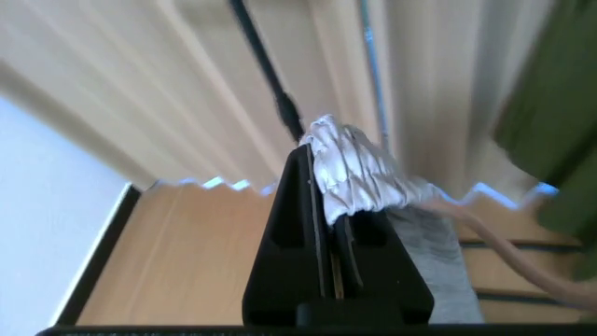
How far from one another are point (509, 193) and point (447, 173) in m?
0.264

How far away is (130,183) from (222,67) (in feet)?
3.785

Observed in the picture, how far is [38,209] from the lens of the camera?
1220mm

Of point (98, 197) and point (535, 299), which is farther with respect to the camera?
point (98, 197)

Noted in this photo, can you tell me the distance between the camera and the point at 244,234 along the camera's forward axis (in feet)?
4.457

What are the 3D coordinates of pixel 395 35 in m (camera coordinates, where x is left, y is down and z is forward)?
(-0.193, -0.262, 0.590)

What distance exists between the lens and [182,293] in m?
1.323

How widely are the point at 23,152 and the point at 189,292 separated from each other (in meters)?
0.861

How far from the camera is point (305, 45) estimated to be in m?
0.654

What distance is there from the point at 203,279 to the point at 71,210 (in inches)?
26.35

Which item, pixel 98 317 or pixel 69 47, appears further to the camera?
pixel 98 317

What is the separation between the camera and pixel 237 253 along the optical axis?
4.350 ft

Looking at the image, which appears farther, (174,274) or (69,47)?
(174,274)

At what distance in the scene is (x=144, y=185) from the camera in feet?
5.502

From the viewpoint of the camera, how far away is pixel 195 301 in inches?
50.36

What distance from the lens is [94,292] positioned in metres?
1.500

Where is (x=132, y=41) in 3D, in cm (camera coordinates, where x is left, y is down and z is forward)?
(40.3, -31.2, 73.6)

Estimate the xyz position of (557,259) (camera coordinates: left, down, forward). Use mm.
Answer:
(-804, 284, 922)

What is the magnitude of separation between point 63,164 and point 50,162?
4.9 centimetres

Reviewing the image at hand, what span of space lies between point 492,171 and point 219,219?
3.717 ft

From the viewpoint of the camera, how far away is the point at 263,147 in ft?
3.598
